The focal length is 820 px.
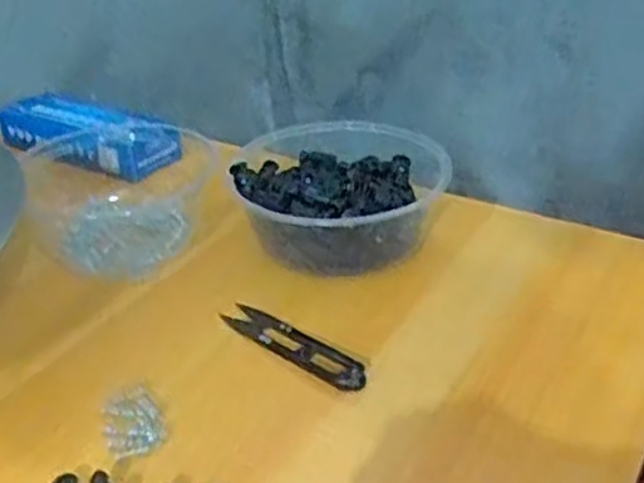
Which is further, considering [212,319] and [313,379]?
[212,319]

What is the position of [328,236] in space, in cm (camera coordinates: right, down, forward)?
(0.4, -0.3, 47.9)

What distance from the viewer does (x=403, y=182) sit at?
0.545 m

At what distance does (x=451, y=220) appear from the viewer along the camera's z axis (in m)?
0.564

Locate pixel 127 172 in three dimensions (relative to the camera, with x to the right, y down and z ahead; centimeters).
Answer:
(-15.2, -5.4, 64.4)

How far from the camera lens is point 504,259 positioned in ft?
1.798

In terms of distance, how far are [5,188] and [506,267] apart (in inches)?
12.24

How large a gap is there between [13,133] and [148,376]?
333 millimetres

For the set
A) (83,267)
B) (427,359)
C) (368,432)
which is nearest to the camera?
(368,432)

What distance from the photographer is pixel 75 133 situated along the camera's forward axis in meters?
0.649

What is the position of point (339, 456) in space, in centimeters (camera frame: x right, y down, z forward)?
(0.8, 10.1, 39.4)

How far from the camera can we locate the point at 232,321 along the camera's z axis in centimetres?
48.3

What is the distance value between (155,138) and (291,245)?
0.195 meters

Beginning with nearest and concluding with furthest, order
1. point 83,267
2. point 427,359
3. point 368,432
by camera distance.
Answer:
point 368,432 → point 427,359 → point 83,267

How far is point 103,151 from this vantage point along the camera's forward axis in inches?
25.15

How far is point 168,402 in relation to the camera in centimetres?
42.4

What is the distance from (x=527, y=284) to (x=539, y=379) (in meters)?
0.088

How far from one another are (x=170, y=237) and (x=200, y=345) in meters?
0.109

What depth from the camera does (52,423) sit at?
0.421m

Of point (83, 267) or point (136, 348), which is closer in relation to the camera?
point (136, 348)

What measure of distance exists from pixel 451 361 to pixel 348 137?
8.27 inches

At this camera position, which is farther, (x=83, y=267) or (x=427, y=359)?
(x=83, y=267)

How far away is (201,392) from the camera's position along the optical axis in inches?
17.11
